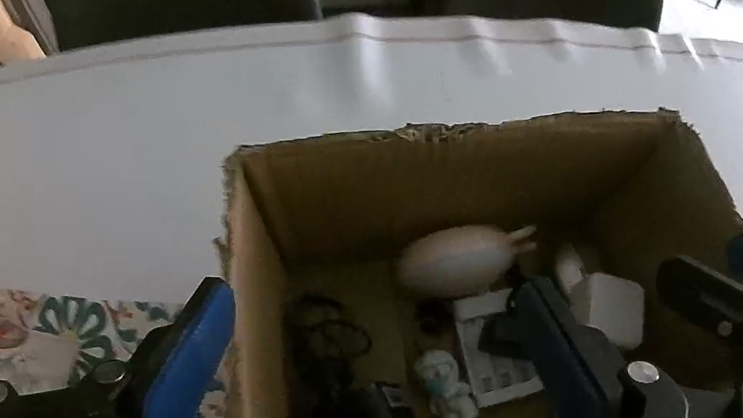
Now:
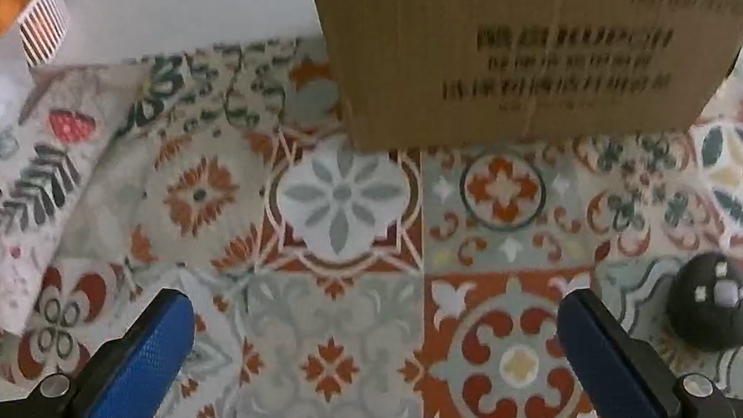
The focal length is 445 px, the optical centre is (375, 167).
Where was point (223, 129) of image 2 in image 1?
out of view
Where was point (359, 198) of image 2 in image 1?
out of view
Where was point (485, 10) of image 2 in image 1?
out of view
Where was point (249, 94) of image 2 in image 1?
hidden
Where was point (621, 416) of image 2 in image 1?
on the gripper
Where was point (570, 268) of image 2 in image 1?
out of view
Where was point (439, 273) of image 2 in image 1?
out of view
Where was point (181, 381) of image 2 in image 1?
out of view
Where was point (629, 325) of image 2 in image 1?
out of view
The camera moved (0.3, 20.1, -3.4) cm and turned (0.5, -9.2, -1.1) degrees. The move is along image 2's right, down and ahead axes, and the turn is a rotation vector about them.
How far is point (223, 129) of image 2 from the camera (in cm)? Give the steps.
Same point in image 1: out of view, so can't triangulate
Estimated depth: about 29.2 cm
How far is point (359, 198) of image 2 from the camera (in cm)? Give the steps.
Same point in image 1: out of view, so can't triangulate
Estimated depth: about 25.1 cm
